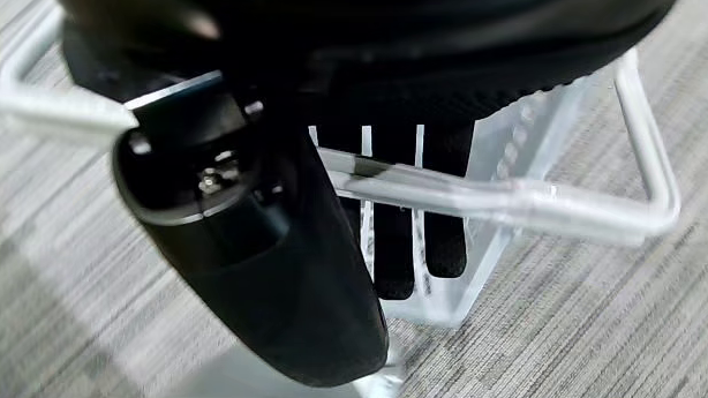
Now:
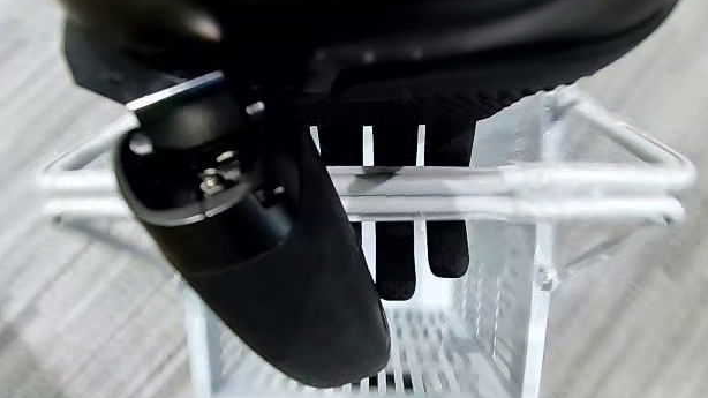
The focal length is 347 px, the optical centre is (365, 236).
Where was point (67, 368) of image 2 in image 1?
[63, 280]
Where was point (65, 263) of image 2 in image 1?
[60, 185]
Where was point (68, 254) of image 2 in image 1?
[63, 178]
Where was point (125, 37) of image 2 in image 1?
on the gripper
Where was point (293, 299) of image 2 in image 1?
on the gripper
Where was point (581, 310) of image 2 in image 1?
[539, 245]
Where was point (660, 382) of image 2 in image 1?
[603, 311]
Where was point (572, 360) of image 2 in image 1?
[526, 288]
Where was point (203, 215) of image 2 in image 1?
on the gripper
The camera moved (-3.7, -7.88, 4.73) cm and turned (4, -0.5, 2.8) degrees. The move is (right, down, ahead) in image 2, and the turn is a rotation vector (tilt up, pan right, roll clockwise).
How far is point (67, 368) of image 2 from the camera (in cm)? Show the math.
In image 1: (63, 280)
Lens distortion: small
With the camera's turn undone = (63, 280) rotated by (-4, 0.5, -2.8) degrees = (68, 319)
Parallax in y = 319 − 368 = -49 px
Pixels from centre = 319 − 236 = 83 px
Depth = (focal length × move down − pixels from centre × move ahead) ÷ parallax = (347 × (-7.88) − 83 × 4.73) ÷ (-49) = (-2734.36 − 392.59) ÷ (-49) = -3126.95 ÷ (-49) = 63.8 cm
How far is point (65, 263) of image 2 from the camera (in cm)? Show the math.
In image 1: (60, 185)
Lens distortion: small
With the camera's turn undone = (60, 185) rotated by (-4, 0.5, -2.8) degrees = (66, 224)
Parallax in y = 224 − 263 = -39 px
Pixels from centre = 224 − 236 = -12 px
Depth = (focal length × move down − pixels from centre × move ahead) ÷ parallax = (347 × (-7.88) − (-12) × 4.73) ÷ (-39) = (-2734.36 − (-56.76)) ÷ (-39) = -2677.6 ÷ (-39) = 68.7 cm
